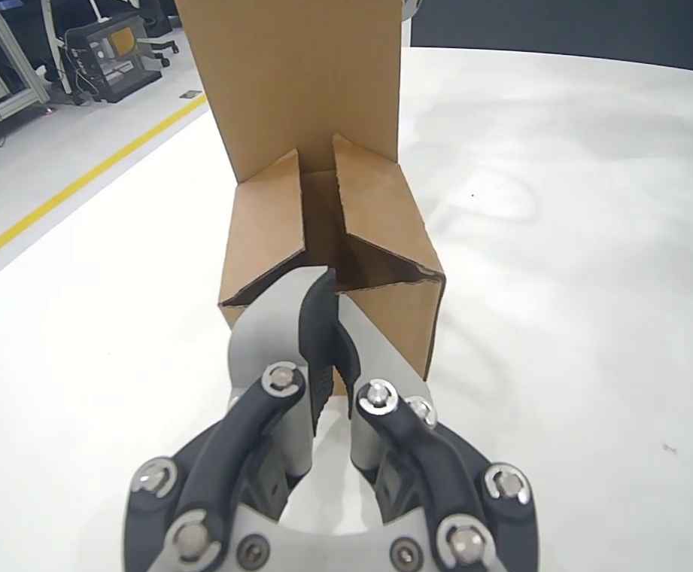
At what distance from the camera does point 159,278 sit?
26.1 centimetres

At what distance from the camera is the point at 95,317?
0.790 feet

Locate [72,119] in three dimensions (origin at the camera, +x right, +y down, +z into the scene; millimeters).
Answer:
(-1811, -1109, 2254)

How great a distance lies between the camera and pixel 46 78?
2457 mm

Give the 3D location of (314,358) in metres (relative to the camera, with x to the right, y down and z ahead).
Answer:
(-0.009, 0.020, 0.099)

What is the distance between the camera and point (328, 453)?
0.555 ft

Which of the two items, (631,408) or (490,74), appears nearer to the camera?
(631,408)

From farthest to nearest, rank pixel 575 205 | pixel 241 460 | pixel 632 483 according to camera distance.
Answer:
pixel 575 205 > pixel 632 483 > pixel 241 460

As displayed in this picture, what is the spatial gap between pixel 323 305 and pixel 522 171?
27.5cm

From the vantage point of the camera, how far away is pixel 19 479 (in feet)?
0.553

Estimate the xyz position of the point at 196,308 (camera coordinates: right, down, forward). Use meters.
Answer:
(-0.102, 0.015, 0.239)

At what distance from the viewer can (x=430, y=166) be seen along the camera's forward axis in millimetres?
327

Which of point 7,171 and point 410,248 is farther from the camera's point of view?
point 7,171

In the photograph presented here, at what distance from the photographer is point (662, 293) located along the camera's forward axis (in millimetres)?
213

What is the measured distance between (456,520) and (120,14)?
3333 millimetres

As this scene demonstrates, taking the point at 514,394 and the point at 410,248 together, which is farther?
the point at 514,394

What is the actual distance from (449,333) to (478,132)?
0.242 m

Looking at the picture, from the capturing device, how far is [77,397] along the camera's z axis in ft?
0.656

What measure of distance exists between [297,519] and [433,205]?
23.4cm

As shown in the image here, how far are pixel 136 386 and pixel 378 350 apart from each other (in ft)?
0.564

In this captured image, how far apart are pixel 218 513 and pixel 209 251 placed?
0.798 ft

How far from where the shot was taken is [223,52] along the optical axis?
0.134m

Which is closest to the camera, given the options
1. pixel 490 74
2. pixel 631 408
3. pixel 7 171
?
pixel 631 408
